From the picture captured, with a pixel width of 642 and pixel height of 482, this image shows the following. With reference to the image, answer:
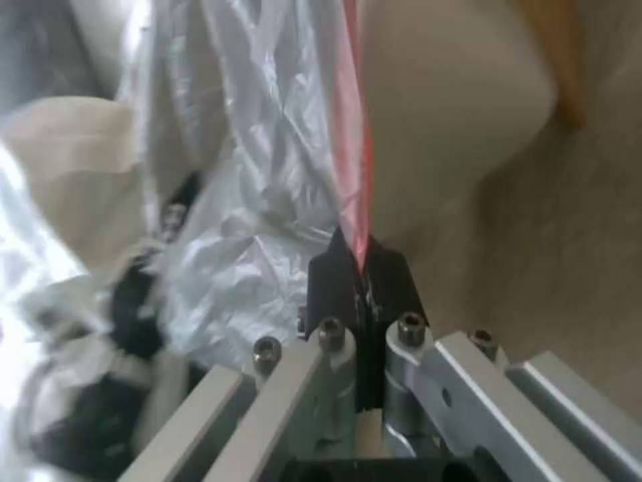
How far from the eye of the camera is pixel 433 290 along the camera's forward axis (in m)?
0.610

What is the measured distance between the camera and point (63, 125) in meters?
0.385

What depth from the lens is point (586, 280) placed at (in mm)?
435

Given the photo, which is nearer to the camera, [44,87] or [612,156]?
[612,156]

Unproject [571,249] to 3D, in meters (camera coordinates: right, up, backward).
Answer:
(0.354, -0.009, -0.455)

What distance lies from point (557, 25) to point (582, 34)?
110 millimetres

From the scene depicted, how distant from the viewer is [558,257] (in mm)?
465

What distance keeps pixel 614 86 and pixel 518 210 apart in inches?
6.74

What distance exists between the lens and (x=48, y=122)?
1.236ft

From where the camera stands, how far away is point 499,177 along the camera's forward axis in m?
0.560

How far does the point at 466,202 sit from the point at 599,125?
203mm

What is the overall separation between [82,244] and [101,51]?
0.379 meters

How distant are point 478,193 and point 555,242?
141mm

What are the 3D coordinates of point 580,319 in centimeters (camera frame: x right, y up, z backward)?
(34.5, -7.8, -42.7)

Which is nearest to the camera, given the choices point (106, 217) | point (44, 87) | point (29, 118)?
point (29, 118)

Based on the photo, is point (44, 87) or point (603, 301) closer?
point (603, 301)

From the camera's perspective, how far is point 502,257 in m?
0.524

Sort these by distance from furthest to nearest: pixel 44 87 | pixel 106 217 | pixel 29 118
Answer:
pixel 44 87
pixel 106 217
pixel 29 118

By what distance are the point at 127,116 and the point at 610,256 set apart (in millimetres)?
668

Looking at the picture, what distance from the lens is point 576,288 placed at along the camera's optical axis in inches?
17.32

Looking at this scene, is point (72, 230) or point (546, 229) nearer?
point (72, 230)

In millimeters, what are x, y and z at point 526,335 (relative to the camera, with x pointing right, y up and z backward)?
(301, -103, -473)

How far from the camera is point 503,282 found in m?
0.515
